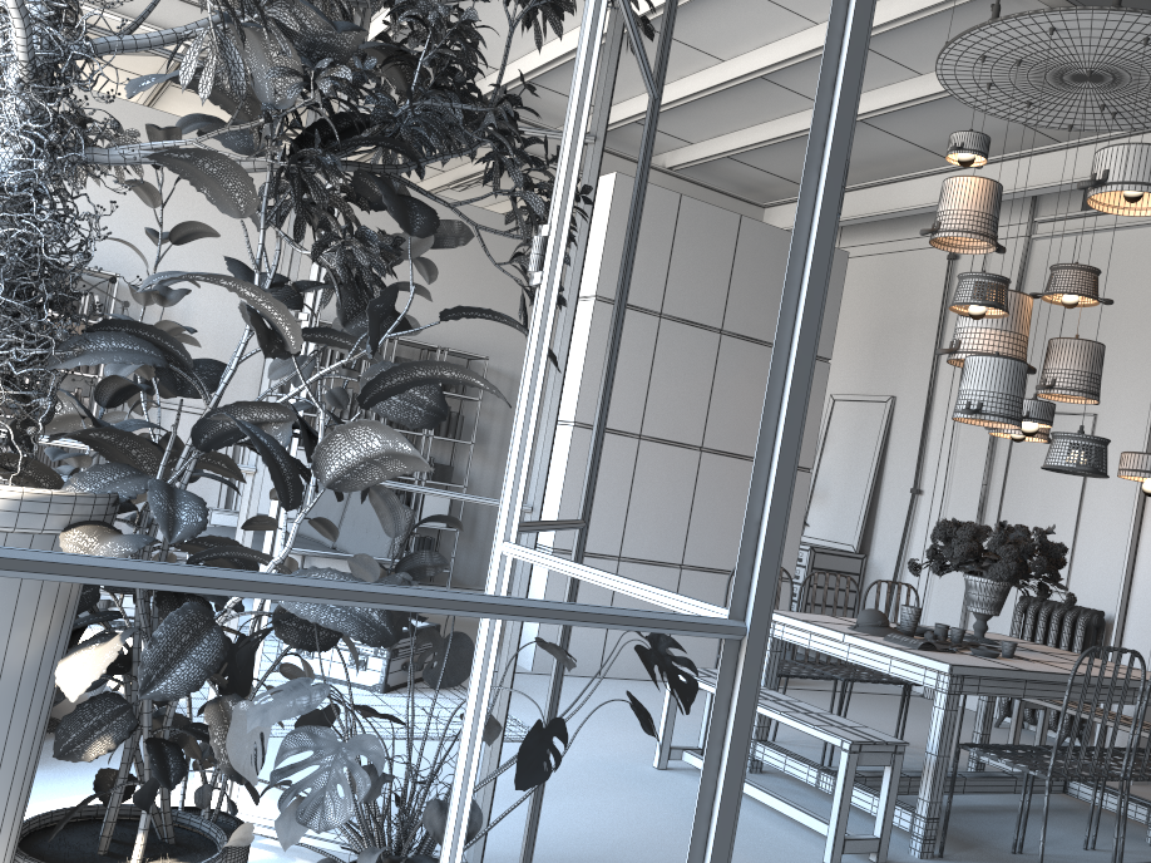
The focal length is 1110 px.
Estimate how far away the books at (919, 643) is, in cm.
488.1
